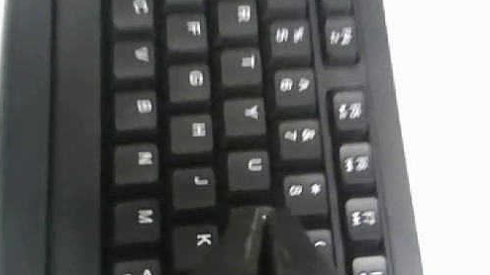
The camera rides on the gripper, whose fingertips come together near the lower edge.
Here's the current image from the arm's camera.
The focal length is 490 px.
wrist-cam TCP alignment to the keyboard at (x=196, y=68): left by 2.3 cm, then up by 3.4 cm
the keyboard approach depth from the gripper tips: 7.3 cm
